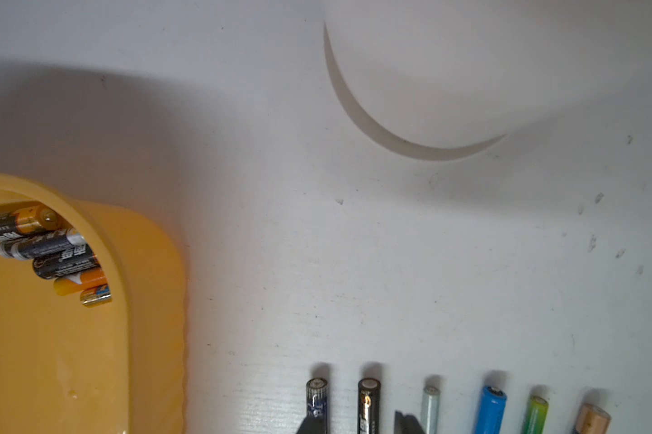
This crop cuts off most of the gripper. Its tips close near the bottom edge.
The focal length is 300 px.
The separation between the fingertips and the black-and-copper battery at column 591, row 424 measures 17.2 centimeters.
The forward offset of the blue battery at column 492, row 405 from the gripper's fingertips along the gripper's axis is 6.2 centimeters.
The off-center distance of the blue battery at column 492, row 405 from the gripper centerline is 8.0 centimeters to the right.
